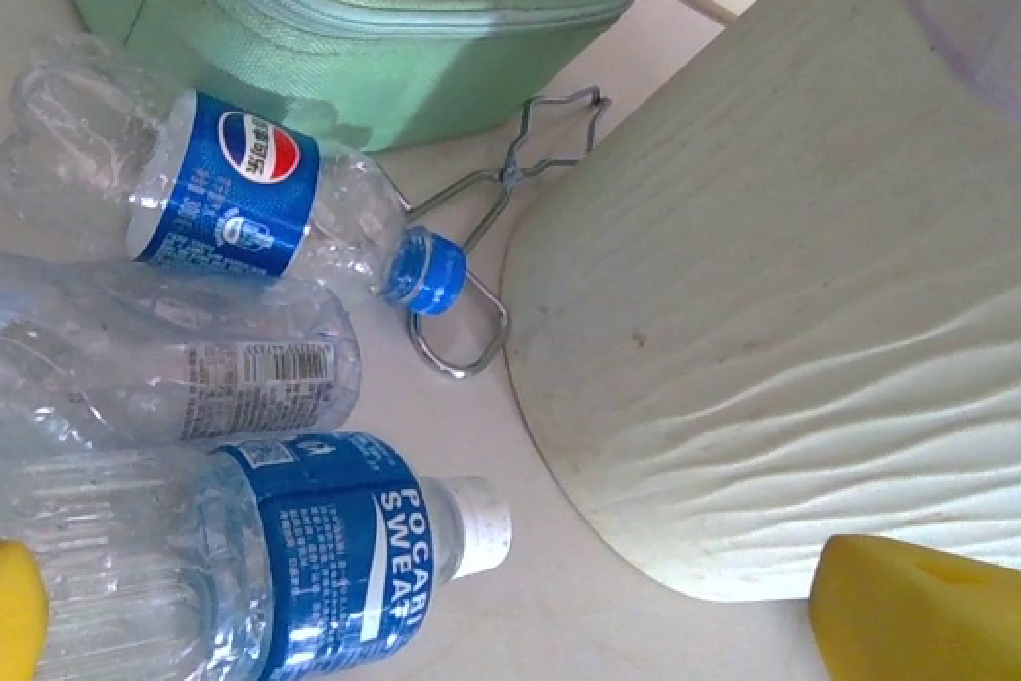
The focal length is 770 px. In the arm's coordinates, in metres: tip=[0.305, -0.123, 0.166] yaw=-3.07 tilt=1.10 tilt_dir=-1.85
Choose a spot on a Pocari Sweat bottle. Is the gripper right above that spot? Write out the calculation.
Pocari Sweat bottle: pixel (251, 566)
Going straight down, the gripper lands at: (172, 655)
Gap right in the picture ≈ 0.013 m
Gap up in the picture ≈ 0.019 m
Picture right, in the arm's axes = (cos(yaw), sin(yaw)) = (cos(-3.07), sin(-3.07)) = (-0.997, -0.072)
Picture up, in the arm's axes = (-sin(yaw), cos(yaw)) = (0.072, -0.997)
Move = gap right × picture right + gap up × picture up = 0.013 × (-0.997, -0.072) + 0.019 × (0.072, -0.997) = (-0.012, -0.020) m
New position = tip + move = (0.305, -0.123) + (-0.012, -0.020) = (0.293, -0.143) m
Length of the move = √((-0.012)² + (-0.020)²) = 0.023 m
Lined up (within 0.02 m)? 0.023 ≥ 0.02, so no
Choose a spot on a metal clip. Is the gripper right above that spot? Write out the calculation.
Metal clip: pixel (509, 175)
Going straight down, the gripper lands at: (172, 655)
Gap right in the picture ≈ 0.139 m
Gap up in the picture ≈ 0.218 m
Picture right, in the arm's axes = (cos(yaw), sin(yaw)) = (cos(-3.07), sin(-3.07)) = (-0.997, -0.072)
Picture up, in the arm's axes = (-sin(yaw), cos(yaw)) = (0.072, -0.997)
Move = gap right × picture right + gap up × picture up = 0.139 × (-0.997, -0.072) + 0.218 × (0.072, -0.997) = (-0.123, -0.227) m
New position = tip + move = (0.305, -0.123) + (-0.123, -0.227) = (0.182, -0.350) m
Length of the move = √((-0.123)² + (-0.227)²) = 0.258 m
Lined up (within 0.02 m)? 0.258 ≥ 0.02, so no
